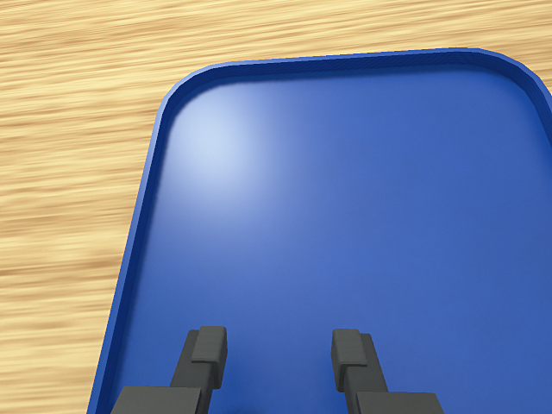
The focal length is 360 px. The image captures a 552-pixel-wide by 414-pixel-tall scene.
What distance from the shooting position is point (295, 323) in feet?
0.48

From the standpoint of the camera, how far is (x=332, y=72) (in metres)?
0.21

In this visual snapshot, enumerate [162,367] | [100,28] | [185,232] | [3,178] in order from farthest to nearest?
[100,28] → [3,178] → [185,232] → [162,367]

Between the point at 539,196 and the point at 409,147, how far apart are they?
61 mm

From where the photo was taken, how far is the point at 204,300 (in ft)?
0.51

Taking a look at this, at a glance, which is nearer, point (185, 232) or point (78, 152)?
point (185, 232)

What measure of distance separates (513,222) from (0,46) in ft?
1.13

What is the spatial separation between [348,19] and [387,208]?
143mm

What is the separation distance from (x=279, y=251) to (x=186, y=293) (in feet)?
0.15

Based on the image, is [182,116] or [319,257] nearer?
[319,257]

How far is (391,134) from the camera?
188 millimetres

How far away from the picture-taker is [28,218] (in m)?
0.19

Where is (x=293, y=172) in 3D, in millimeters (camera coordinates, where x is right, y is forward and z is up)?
(9, 183, 18)

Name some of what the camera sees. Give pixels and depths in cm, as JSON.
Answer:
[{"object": "tray", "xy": [345, 232], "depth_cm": 16.4}]

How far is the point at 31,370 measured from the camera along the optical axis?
152 mm

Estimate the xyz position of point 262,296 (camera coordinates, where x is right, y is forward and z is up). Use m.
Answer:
(-0.006, 0.154, -0.038)

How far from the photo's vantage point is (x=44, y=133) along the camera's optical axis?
216 millimetres

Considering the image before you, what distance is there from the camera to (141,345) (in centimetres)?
15.0
